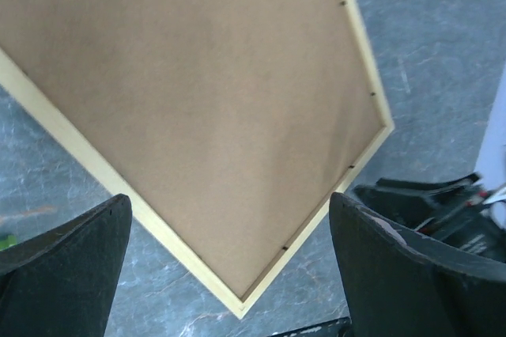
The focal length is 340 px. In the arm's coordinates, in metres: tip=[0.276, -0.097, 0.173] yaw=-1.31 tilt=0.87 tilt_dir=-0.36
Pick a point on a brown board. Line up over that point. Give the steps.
Brown board: pixel (191, 71)
Spot straight below the gripper: (116, 145)
Error right in the picture ≈ 0.071 m
Error up in the picture ≈ 0.061 m
Picture right, in the arm's axes = (cos(yaw), sin(yaw)) = (cos(-1.31), sin(-1.31)) = (0.258, -0.966)
Picture up, in the arm's axes = (-sin(yaw), cos(yaw)) = (0.966, 0.258)
Move = error right * picture right + error up * picture up = 0.071 * (0.258, -0.966) + 0.061 * (0.966, 0.258) = (0.077, -0.053) m
New position = tip + move = (0.276, -0.097) + (0.077, -0.053) = (0.353, -0.150) m
Length of the move = sqrt(0.077^2 + (-0.053)^2) = 0.093 m
Lined up already (within 0.02 m)? 0.093 >= 0.02, so no
